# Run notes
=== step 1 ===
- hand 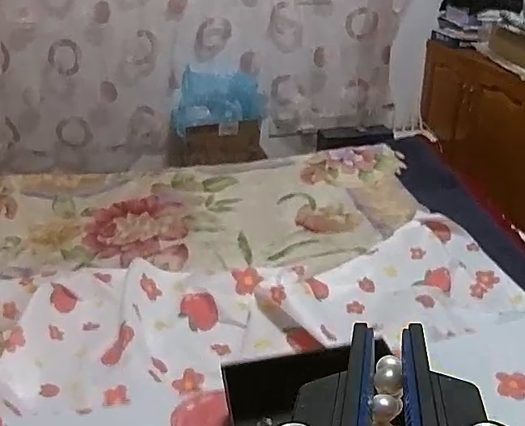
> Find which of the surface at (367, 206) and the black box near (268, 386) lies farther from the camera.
That would be the surface at (367, 206).
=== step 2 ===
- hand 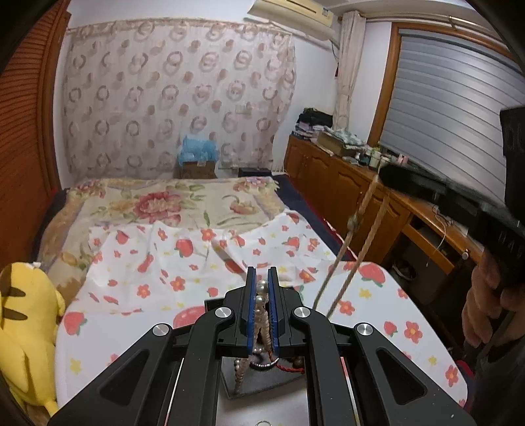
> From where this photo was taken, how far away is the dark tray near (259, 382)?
About 0.20 m from the camera.
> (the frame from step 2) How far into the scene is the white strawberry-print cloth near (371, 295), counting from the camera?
Roughly 0.36 m from the viewpoint.
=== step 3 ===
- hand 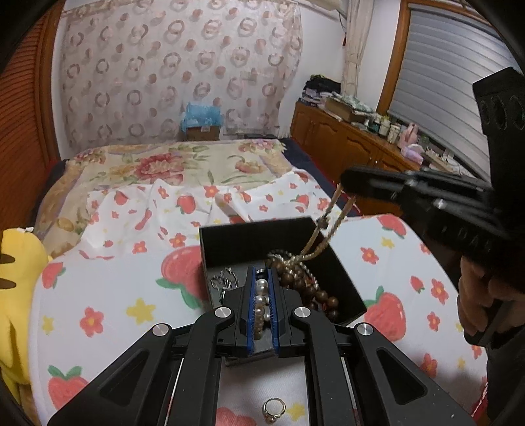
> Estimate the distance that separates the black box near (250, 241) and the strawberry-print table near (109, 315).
I get 0.18 m.
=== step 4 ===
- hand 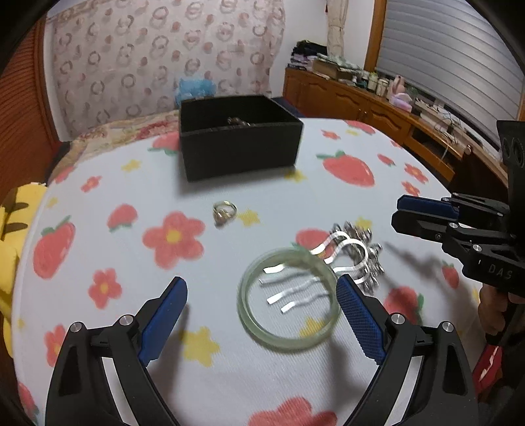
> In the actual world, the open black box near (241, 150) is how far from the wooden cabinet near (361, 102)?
They're about 1.48 m apart.
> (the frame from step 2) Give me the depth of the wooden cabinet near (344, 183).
1.53 m, roughly.
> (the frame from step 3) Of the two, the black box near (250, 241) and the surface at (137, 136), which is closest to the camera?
the black box near (250, 241)
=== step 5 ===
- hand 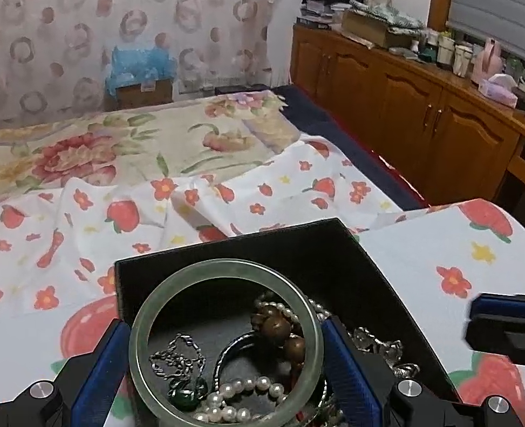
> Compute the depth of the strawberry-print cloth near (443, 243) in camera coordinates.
0.28 m, roughly.
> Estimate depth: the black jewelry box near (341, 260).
The camera is 0.19 m from the black jewelry box near (341, 260).
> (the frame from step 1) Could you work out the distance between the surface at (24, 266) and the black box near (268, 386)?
My estimate is 0.86 m.
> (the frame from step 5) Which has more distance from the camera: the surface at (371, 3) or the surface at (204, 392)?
The surface at (371, 3) sits farther back.
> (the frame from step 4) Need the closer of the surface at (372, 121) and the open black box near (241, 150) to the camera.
It's the open black box near (241, 150).
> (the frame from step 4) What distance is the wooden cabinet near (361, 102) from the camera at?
1.17 m or so.
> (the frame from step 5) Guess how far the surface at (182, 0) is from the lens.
Close to 1.55 m.
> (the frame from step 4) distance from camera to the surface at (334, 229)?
The depth is 0.18 m.
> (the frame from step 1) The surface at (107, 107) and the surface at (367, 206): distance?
roughly 1.27 m
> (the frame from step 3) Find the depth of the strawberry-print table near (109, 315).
Close to 0.15 m.
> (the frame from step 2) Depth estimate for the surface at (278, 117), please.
Close to 1.89 m.
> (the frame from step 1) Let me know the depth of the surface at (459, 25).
I'd estimate 2.00 m.
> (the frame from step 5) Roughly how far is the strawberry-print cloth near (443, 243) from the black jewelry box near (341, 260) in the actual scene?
0.15 m
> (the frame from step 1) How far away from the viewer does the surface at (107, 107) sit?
Roughly 2.00 m from the viewpoint.
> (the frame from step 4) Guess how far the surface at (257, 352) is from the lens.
I'd estimate 0.11 m.
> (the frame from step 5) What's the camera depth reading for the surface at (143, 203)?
About 0.67 m from the camera.
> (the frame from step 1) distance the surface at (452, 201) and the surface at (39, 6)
Around 1.71 m, point to point.
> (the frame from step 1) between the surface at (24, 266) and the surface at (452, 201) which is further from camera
It would be the surface at (452, 201).
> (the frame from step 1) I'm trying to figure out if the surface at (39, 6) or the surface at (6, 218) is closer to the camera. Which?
The surface at (6, 218) is closest.
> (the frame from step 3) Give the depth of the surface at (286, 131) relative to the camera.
It's roughly 2.10 m from the lens.
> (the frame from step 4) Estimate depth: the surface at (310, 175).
Somewhere near 0.23 m.
